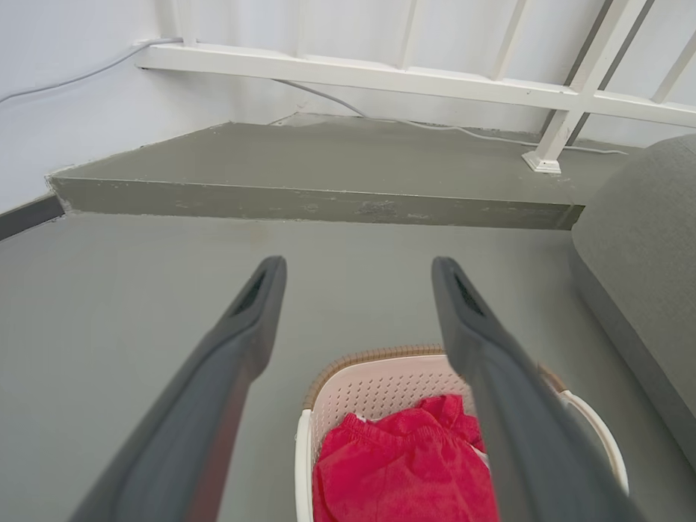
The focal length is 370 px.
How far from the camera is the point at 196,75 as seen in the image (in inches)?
27.32

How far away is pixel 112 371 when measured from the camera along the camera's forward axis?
481 mm

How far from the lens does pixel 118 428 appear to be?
43.6 centimetres

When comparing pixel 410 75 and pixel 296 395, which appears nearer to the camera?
pixel 296 395

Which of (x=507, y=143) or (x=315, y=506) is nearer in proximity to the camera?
(x=315, y=506)

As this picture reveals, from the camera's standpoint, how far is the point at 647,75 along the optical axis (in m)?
0.860

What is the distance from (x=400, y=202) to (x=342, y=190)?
11.9 centimetres

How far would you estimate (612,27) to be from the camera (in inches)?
25.54

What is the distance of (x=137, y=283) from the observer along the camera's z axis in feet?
1.901

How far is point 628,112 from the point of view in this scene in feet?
2.502

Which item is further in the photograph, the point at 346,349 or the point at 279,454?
the point at 346,349

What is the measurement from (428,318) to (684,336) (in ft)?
1.073

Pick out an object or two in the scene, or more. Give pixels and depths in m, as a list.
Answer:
- white railing (436,81): 0.679 m
- laundry basket (384,380): 0.424 m

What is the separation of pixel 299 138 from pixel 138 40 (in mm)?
343

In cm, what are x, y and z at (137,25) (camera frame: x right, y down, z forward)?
(-34.5, -38.5, 56.5)

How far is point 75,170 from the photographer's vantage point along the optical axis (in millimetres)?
624

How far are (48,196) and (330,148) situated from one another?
21.13 inches

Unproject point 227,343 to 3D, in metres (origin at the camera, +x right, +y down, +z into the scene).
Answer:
(-0.026, 0.018, 0.080)
